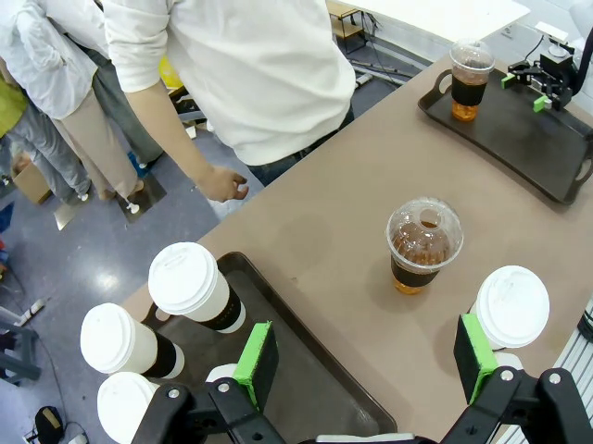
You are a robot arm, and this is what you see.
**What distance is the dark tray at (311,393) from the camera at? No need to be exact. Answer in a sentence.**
Seen from the camera, the dark tray at (311,393) lies at a depth of 44 cm.

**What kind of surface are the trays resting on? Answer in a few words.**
A brown tabletop

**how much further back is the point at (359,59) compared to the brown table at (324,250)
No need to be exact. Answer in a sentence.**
Taking the brown table at (324,250) as the reference, the point at (359,59) is farther away by 181 cm.

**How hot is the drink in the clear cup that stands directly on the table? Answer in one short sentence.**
I can't tell the drink's temperature from the photo.

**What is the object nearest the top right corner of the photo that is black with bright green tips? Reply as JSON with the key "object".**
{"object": "robot gripper"}

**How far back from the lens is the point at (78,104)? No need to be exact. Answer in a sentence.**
Along the camera's viewing axis, the point at (78,104) is 132 cm out.

